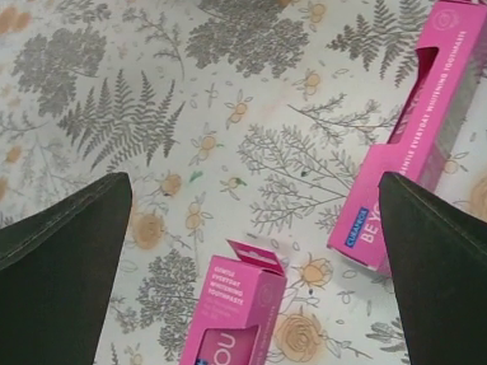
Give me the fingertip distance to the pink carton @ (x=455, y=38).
approx. 18.1 cm

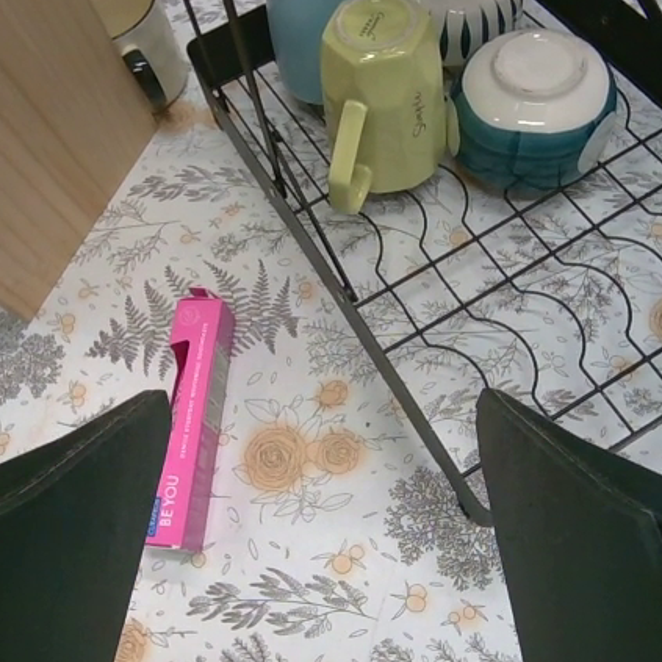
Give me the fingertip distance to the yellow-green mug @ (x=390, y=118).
approx. 27.1 cm

